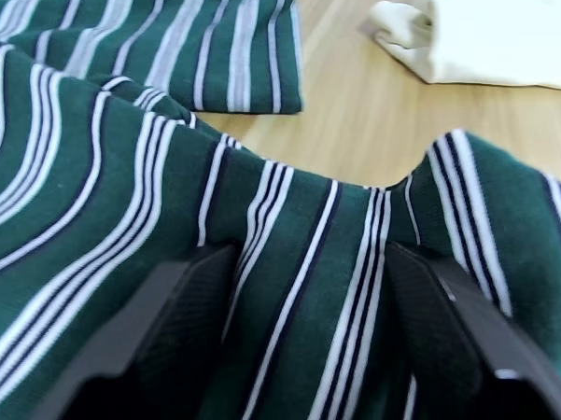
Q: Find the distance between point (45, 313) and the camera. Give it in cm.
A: 7.4
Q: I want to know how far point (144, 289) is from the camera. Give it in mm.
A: 63
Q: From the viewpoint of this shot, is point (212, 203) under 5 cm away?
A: no
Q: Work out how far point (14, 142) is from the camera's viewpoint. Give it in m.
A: 0.108
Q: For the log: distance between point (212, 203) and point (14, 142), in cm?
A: 7.8
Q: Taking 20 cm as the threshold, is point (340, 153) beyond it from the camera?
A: no
